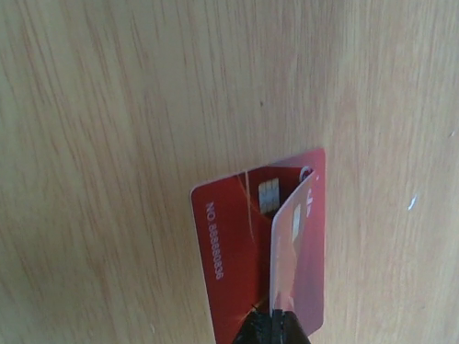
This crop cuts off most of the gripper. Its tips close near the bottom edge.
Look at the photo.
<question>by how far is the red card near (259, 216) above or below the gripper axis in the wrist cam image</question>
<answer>That's 0.6 in up, gripper frame.</answer>
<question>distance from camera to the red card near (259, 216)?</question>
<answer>About 4.7 in.</answer>
